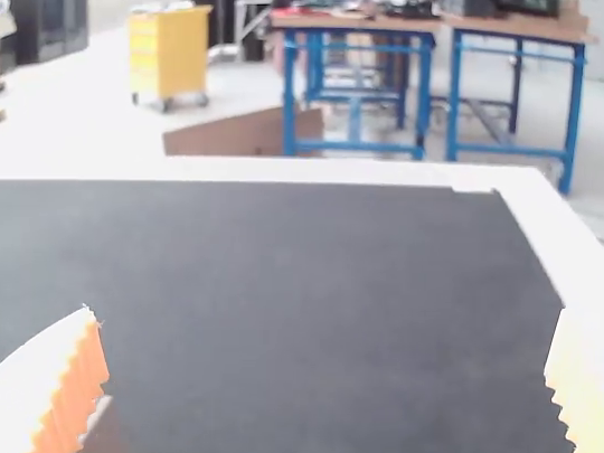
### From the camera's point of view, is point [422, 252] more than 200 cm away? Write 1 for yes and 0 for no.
0

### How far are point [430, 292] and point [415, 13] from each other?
242.6 cm

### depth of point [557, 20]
285.5 cm

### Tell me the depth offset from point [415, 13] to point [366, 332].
-219.8 cm

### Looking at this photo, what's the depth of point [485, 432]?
44.1 cm

